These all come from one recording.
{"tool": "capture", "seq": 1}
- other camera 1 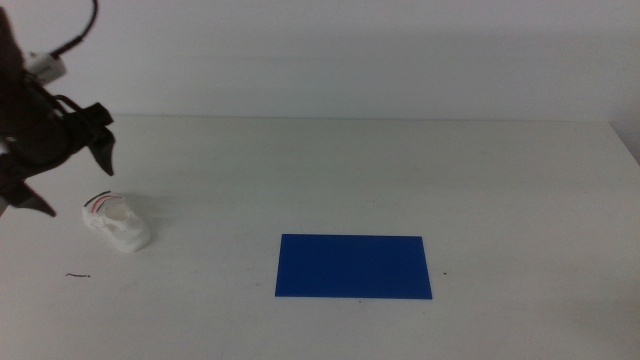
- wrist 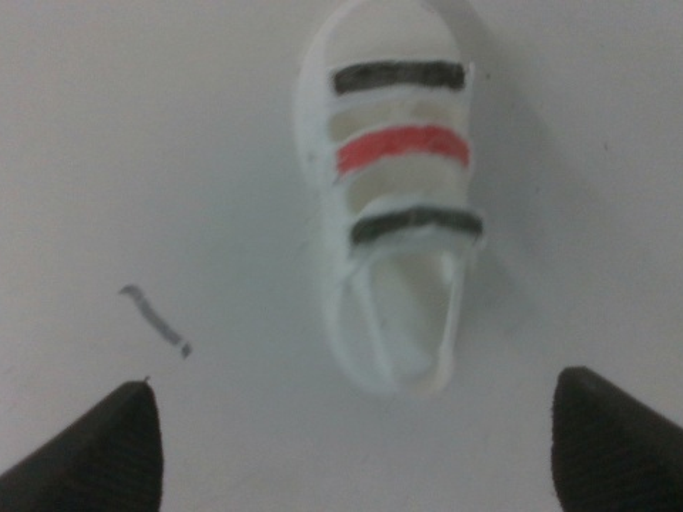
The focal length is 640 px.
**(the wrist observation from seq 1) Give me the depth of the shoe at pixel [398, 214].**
18.9 cm.

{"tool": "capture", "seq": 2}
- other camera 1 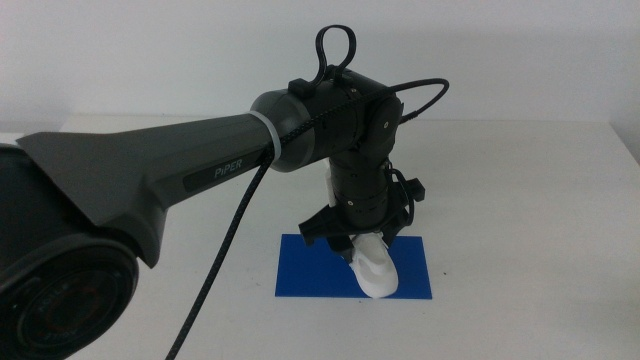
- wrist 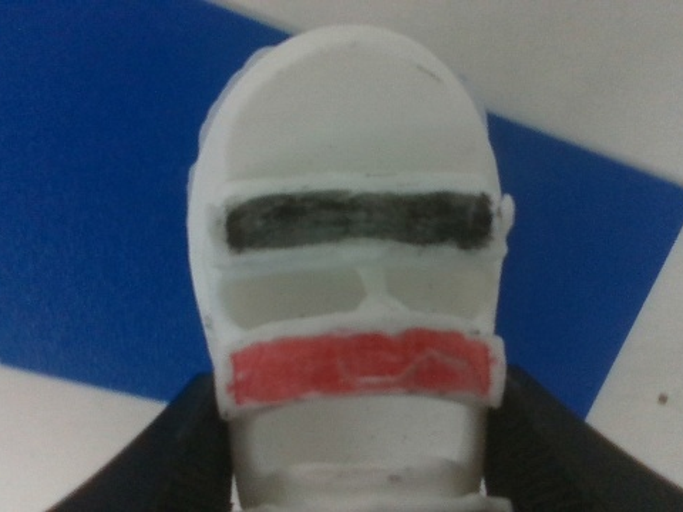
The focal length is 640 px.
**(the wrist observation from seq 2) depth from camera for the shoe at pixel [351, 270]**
10.2 cm.

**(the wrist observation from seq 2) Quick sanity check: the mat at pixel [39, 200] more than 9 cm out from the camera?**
Yep.

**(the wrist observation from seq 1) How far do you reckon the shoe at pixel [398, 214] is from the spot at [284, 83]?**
6.3 cm.

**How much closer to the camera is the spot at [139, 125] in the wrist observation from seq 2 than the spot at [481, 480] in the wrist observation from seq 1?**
10.6 cm.

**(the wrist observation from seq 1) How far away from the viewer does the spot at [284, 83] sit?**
21.6 cm.

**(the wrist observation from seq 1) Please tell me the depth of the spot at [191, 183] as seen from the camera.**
21.7 cm.

